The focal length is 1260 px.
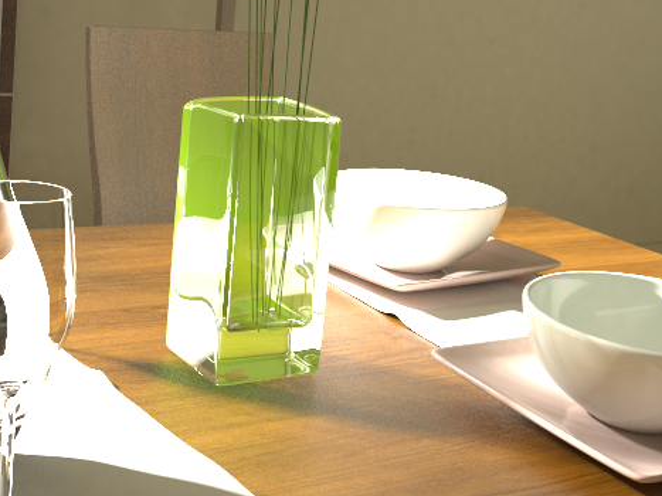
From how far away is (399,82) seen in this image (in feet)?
15.0

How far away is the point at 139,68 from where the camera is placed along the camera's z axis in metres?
2.12

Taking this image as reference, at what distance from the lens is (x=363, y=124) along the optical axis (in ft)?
14.9

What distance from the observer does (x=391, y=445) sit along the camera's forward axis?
3.49 feet

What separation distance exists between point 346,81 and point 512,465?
3.49 m

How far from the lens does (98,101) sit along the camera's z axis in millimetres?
2076

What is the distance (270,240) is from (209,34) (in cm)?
112

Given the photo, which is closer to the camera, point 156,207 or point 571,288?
point 571,288

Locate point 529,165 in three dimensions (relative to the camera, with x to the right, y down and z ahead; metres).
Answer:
(0.80, -0.33, 5.02)

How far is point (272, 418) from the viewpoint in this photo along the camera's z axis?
43.2 inches

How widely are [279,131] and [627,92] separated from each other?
4.32 meters

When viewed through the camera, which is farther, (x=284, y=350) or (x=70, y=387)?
(x=284, y=350)

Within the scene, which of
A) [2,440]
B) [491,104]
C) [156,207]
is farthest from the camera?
[491,104]

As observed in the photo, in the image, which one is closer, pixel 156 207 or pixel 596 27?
pixel 156 207

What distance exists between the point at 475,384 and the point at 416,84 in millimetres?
3565

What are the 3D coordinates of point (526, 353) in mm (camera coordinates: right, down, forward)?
(192, 103, 1238)

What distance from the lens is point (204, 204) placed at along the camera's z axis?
1155 millimetres

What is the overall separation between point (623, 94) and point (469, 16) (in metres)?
0.91

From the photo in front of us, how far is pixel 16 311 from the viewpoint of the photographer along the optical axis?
0.77 m

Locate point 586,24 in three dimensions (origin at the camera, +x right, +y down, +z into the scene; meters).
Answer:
(1.03, -0.90, 4.99)

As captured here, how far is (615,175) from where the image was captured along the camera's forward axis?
5293mm

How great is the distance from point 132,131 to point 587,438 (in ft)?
4.00

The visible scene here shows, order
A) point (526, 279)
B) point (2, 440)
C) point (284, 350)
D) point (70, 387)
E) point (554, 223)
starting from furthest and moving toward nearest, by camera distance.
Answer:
point (554, 223), point (526, 279), point (284, 350), point (70, 387), point (2, 440)
